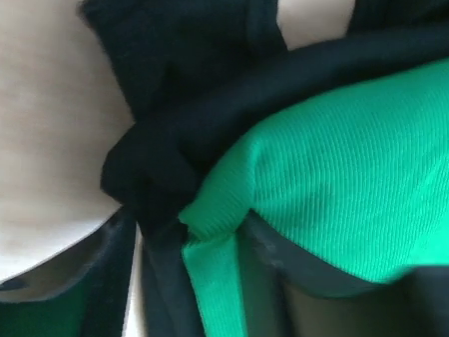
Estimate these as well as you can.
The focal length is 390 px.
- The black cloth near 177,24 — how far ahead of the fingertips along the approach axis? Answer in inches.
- 0.8 in
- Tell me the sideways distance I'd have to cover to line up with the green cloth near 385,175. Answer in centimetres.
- Right: 6.3 cm
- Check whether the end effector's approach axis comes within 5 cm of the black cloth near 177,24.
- No
